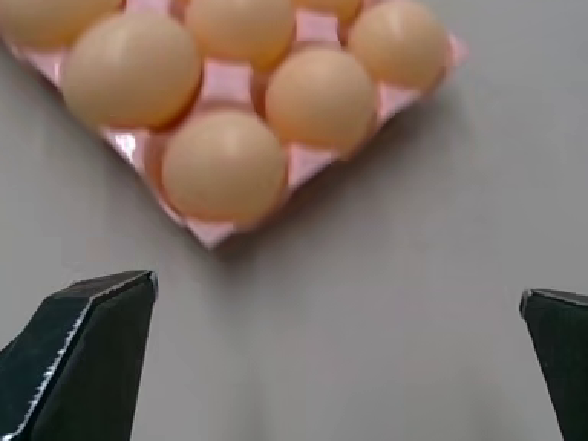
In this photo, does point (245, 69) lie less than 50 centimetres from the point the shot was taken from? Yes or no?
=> Yes.
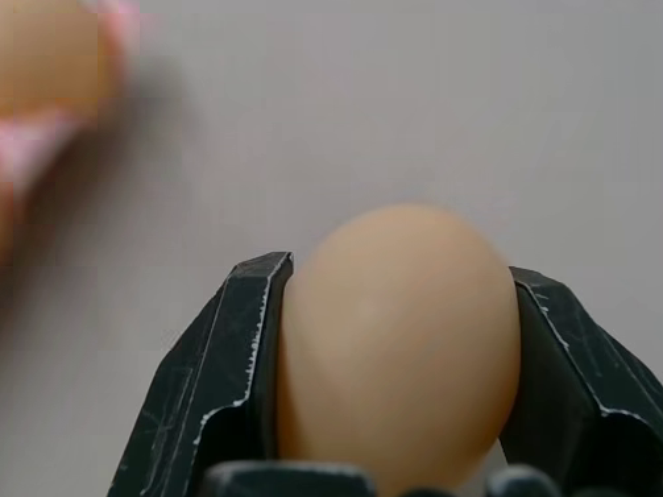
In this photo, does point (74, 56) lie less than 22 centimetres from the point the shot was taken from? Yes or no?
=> Yes.
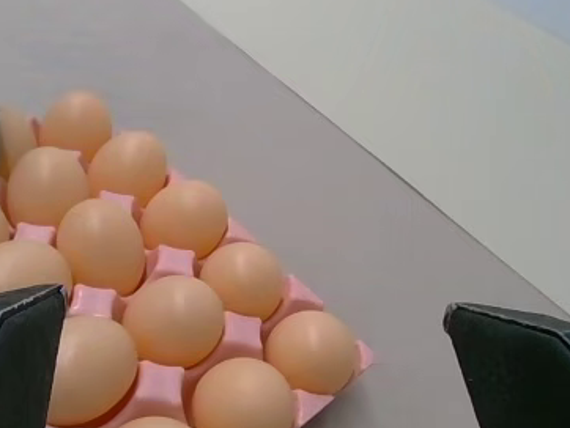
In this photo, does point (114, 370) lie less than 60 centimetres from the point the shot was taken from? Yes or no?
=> Yes.
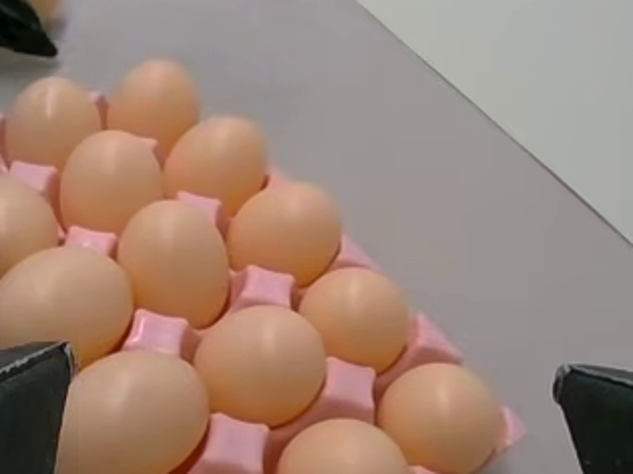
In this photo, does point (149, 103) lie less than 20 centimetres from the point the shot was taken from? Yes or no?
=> No.
